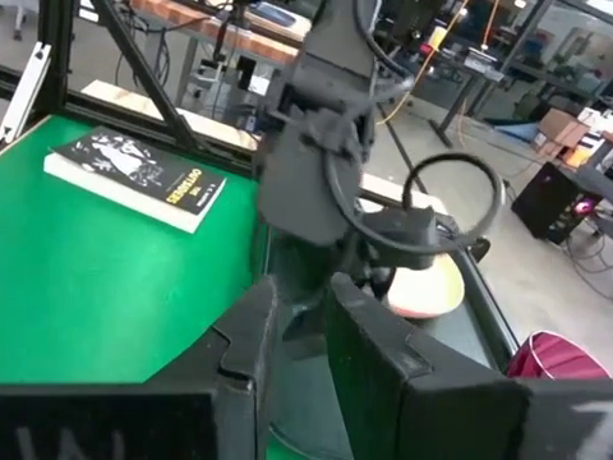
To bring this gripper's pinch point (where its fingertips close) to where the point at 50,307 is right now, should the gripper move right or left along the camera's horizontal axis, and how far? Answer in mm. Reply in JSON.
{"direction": "left", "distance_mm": 244}

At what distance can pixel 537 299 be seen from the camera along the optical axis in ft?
8.825

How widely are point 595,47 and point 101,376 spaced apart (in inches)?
237.71

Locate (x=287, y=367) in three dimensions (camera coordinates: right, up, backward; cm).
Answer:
(-2.0, -13.8, -41.4)

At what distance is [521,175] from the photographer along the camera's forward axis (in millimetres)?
4625

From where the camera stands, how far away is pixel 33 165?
1.707 feet

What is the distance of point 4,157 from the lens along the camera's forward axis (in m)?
0.509

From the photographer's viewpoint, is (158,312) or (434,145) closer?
(158,312)

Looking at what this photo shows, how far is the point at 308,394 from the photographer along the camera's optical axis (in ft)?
1.314

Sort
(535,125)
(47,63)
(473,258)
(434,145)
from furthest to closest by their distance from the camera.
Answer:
1. (535,125)
2. (434,145)
3. (473,258)
4. (47,63)

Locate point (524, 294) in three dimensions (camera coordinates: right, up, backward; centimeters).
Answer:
(134.7, -40.2, -268.5)

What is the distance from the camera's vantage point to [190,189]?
0.587 m

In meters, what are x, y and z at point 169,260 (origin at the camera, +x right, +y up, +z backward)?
(-0.164, -0.036, -0.481)

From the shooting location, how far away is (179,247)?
19.91 inches

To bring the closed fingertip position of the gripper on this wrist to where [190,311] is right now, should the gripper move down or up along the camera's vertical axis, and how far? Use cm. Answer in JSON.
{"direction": "down", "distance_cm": 6.9}

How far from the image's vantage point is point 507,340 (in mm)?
585

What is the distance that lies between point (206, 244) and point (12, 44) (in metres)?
3.186

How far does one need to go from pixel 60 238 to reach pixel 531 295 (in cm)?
285.0

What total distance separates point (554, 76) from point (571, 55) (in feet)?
0.807

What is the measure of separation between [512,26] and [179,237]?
531.2cm

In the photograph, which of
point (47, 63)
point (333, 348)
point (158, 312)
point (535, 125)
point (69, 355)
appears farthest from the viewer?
point (535, 125)

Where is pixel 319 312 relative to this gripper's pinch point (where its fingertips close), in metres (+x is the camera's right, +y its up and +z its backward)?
(0.008, -0.038, -0.173)

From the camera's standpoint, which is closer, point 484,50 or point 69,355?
point 69,355

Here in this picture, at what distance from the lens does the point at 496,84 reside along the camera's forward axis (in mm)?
5131

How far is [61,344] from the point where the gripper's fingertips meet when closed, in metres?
0.331

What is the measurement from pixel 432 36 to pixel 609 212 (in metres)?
2.255

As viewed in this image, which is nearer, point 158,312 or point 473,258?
point 158,312
